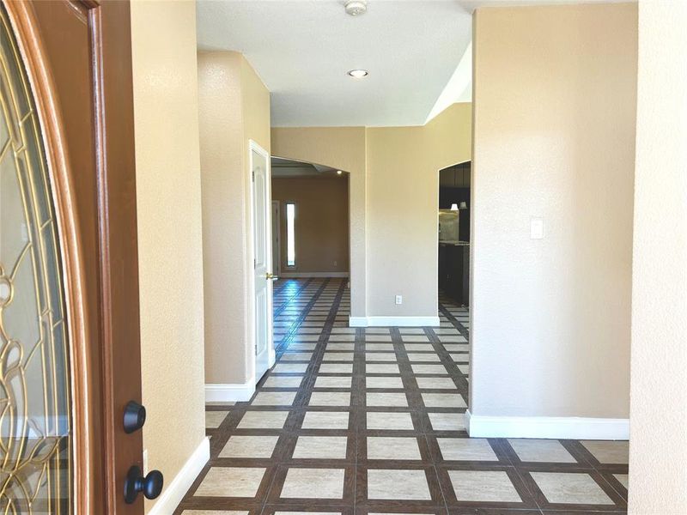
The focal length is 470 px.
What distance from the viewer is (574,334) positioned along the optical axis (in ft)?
9.71

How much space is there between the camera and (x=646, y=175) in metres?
0.99

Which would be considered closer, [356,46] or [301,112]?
[356,46]

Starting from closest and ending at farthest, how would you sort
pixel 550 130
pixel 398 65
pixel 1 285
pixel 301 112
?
pixel 1 285 → pixel 550 130 → pixel 398 65 → pixel 301 112

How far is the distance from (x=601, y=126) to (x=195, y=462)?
10.1ft

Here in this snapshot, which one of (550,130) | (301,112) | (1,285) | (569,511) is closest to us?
(1,285)

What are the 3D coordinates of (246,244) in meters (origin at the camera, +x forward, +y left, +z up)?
(3.75, 0.78, 0.11)

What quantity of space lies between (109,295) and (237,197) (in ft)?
9.65

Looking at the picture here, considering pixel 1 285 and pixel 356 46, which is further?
pixel 356 46

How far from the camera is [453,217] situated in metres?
12.1

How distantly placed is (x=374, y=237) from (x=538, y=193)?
3568 mm

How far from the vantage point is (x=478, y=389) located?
9.89 feet

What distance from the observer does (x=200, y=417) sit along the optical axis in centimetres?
262

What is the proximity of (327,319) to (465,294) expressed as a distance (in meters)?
2.45

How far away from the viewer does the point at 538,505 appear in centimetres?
228

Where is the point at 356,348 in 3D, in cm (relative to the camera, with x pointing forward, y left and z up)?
(534, -15, -105)

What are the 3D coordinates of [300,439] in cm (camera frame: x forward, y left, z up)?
(303, 28, -118)

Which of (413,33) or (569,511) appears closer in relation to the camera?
(569,511)

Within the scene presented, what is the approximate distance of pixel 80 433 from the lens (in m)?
0.71

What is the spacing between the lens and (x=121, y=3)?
81 centimetres

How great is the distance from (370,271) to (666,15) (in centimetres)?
556

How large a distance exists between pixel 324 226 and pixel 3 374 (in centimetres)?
1248

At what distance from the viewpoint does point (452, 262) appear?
8758 mm
